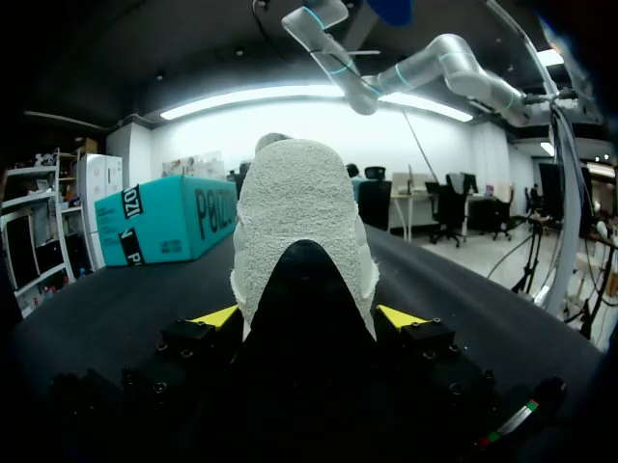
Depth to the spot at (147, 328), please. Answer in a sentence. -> The spot at (147, 328) lies at roughly 128mm from the camera.
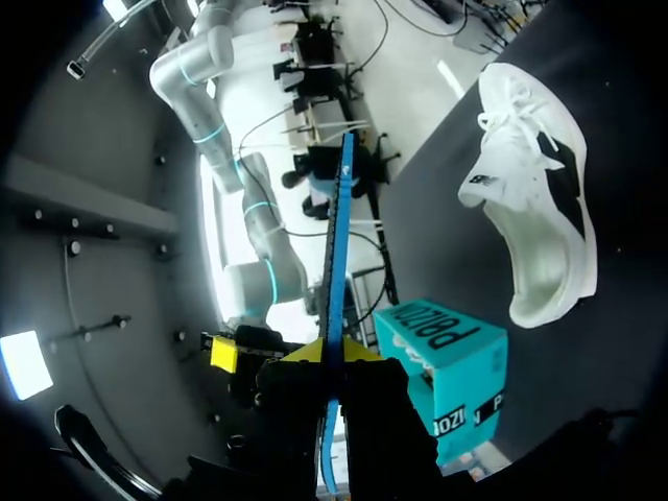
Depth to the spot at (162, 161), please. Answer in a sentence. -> The spot at (162, 161) lies at roughly 2555mm from the camera.
